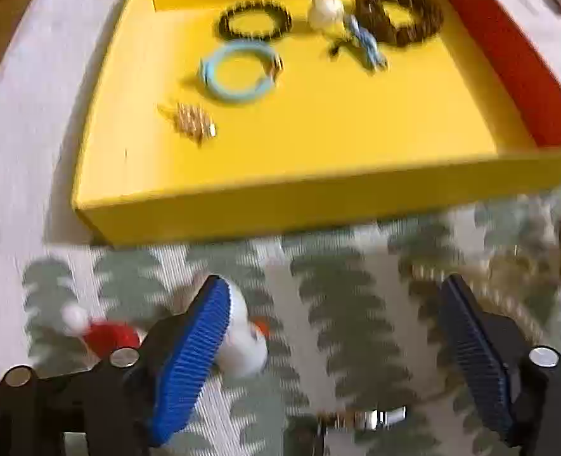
At what distance from the camera does the surface at (x=158, y=306) appear?
23.4 cm

I'm wondering how far the surface at (x=158, y=306) is from the surface at (x=511, y=164).
23.4 cm

Estimate depth: the surface at (x=253, y=78).
29.3 cm

Depth ordering question: the surface at (x=134, y=0) in front of the surface at (x=511, y=164) relative to the camera?
No

Tell me if the surface at (x=321, y=20) is nearer to the camera than 20 cm.
No

Tell me how far into the scene the surface at (x=430, y=172) sits, measured from the camera.
20.3 cm

